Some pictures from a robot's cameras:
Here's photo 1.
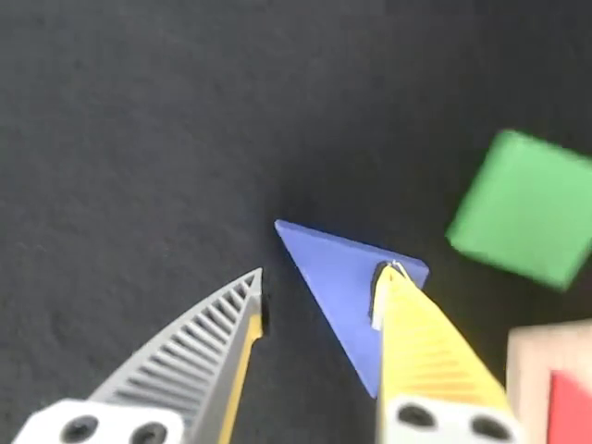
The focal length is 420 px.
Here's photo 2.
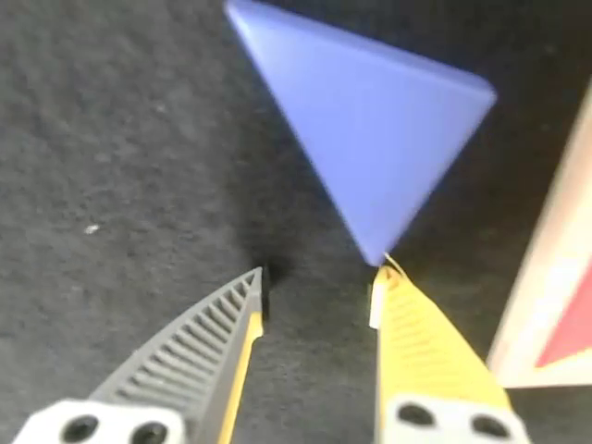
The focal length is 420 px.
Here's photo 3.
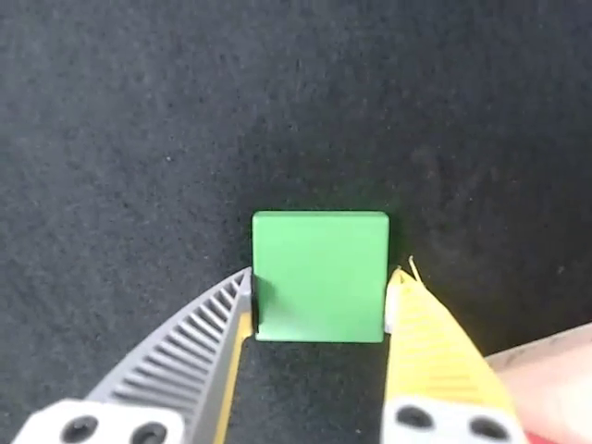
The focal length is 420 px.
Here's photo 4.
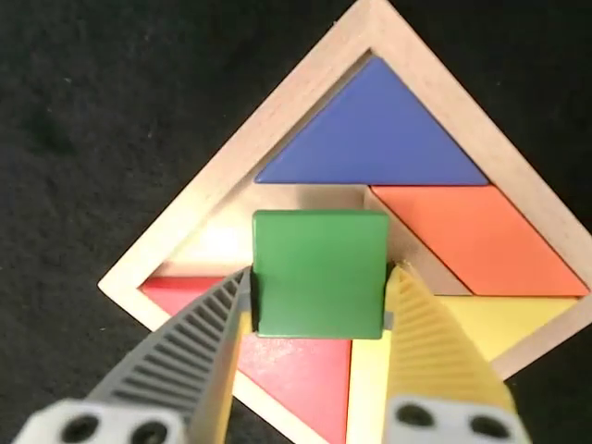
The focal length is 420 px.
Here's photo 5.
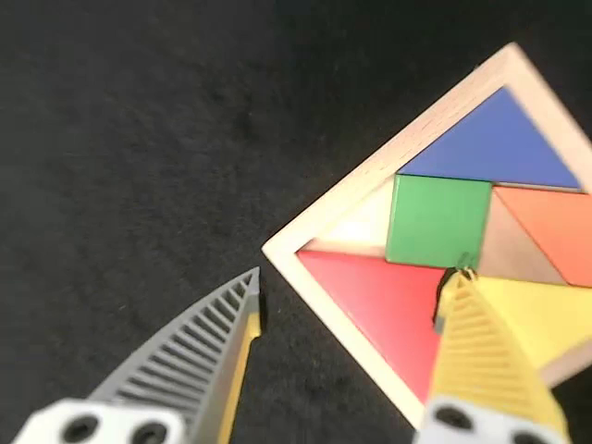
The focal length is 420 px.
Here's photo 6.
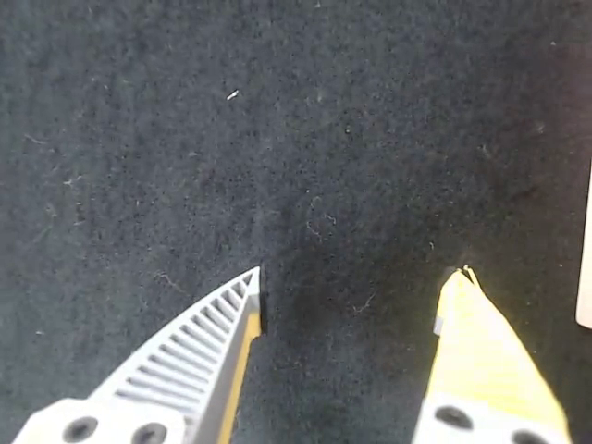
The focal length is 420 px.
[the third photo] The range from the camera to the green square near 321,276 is 11 cm.
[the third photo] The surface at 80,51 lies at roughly 10 cm from the camera.
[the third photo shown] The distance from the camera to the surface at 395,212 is 10 cm.
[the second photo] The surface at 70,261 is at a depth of 11 cm.
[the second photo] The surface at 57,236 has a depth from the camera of 11 cm.
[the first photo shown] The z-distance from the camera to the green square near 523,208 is 11 cm.
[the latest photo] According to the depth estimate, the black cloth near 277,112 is 14 cm from the camera.
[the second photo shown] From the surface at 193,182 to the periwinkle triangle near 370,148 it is 4 cm.
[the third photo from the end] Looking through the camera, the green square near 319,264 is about 11 cm away.
